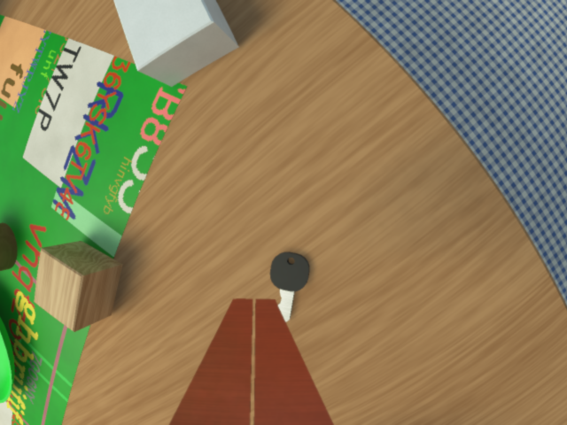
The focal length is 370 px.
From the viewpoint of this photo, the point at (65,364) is 25cm away.
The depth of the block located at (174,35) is 17cm.
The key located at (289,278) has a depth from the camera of 20cm.
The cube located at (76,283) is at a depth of 19cm.
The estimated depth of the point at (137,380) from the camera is 23cm.
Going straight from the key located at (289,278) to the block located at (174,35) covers 14cm.
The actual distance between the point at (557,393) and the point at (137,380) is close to 28cm.
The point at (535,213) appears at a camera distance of 72cm.
